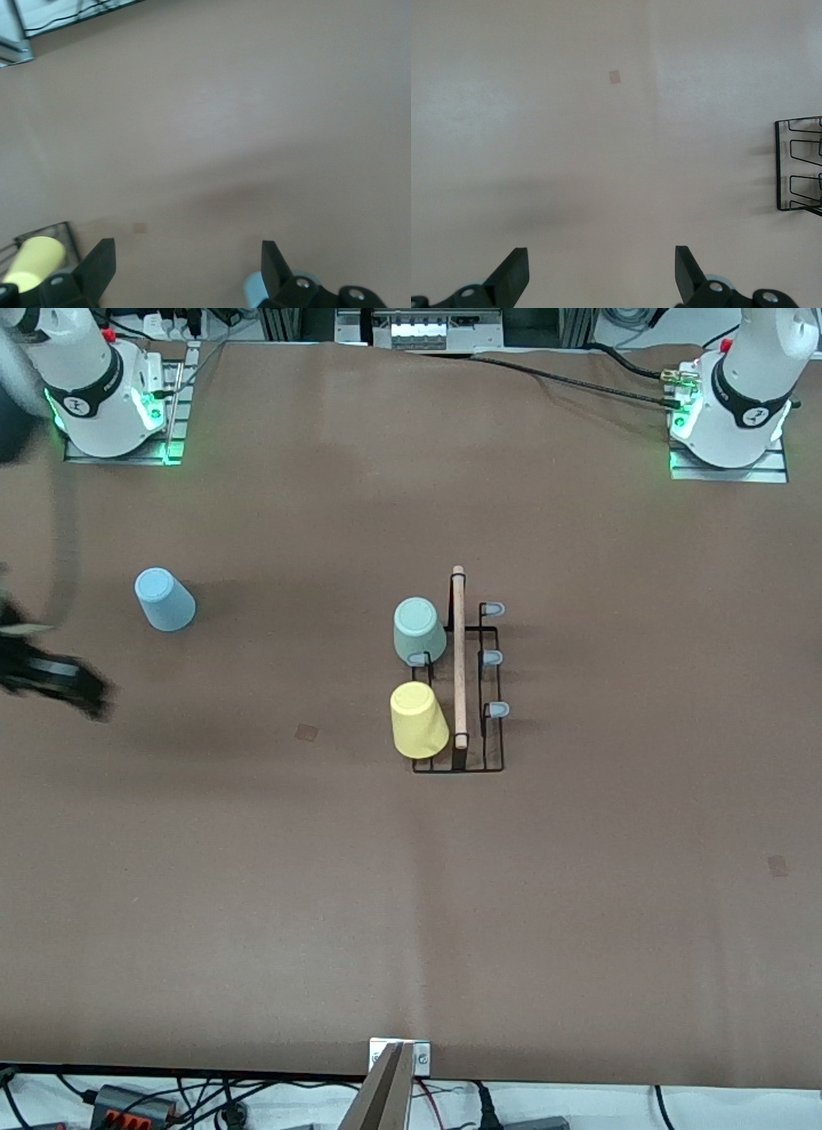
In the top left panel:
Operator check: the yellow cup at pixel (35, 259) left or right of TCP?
Left

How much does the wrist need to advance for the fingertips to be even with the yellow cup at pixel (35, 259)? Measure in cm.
26.6 cm

